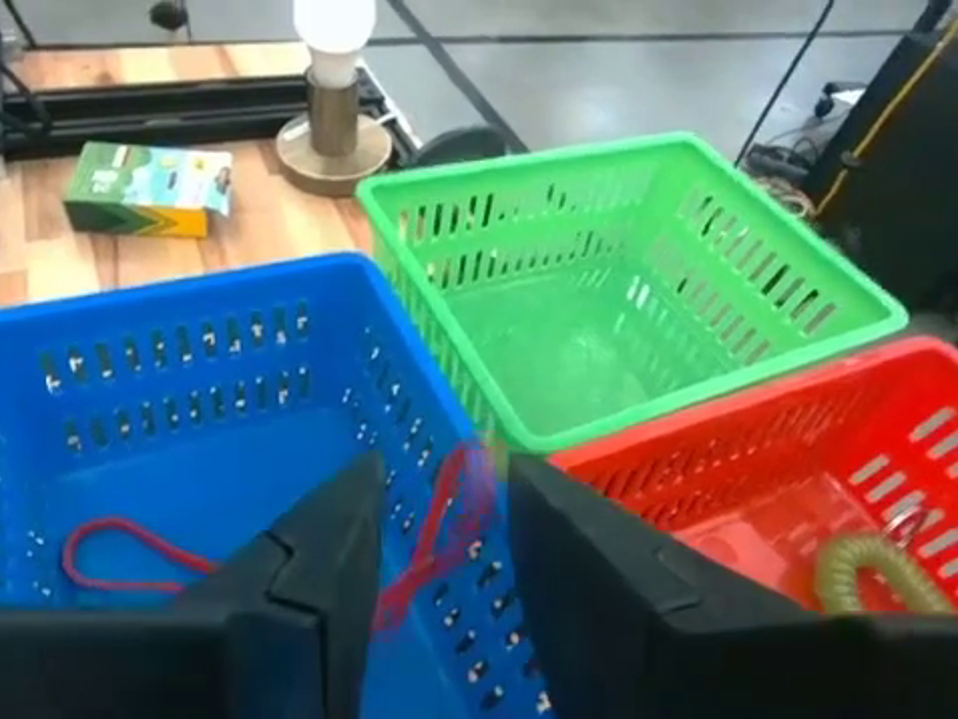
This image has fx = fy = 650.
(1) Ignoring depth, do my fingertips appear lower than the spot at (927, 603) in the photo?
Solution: No.
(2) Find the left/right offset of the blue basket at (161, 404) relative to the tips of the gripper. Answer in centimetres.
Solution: 8.0 left
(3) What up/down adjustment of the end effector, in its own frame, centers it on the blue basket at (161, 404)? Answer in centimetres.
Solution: 2.3 down
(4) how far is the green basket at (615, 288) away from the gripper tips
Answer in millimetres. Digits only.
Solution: 204
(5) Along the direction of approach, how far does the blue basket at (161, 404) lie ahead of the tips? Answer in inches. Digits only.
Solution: 3.2
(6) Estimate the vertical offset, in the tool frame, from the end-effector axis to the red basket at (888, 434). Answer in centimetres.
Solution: 4.0 down
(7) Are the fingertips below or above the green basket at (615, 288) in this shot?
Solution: Below.
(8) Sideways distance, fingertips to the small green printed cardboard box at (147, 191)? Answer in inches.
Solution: 7.4 left
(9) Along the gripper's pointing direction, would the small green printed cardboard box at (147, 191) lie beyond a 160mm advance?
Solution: Yes.
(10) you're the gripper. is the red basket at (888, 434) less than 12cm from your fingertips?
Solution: No.
